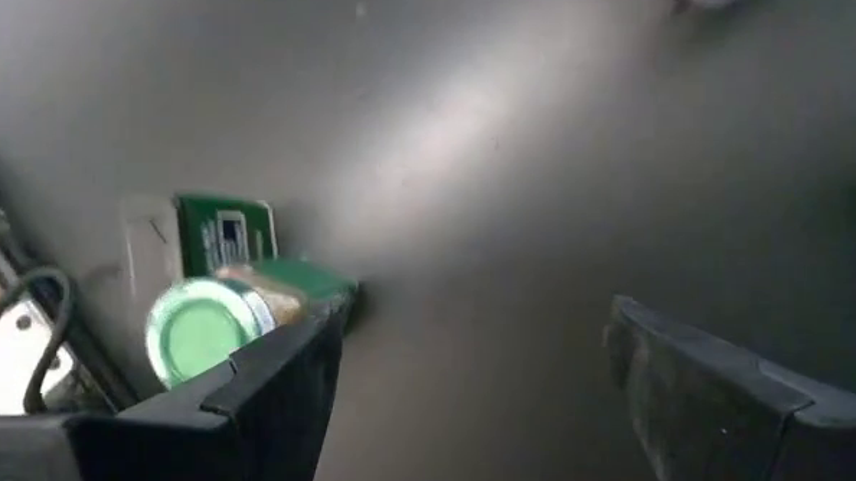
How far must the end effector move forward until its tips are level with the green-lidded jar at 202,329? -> Approx. 6.2 cm
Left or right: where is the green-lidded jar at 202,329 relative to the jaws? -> Left
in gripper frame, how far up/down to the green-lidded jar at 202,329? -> 3.8 cm down
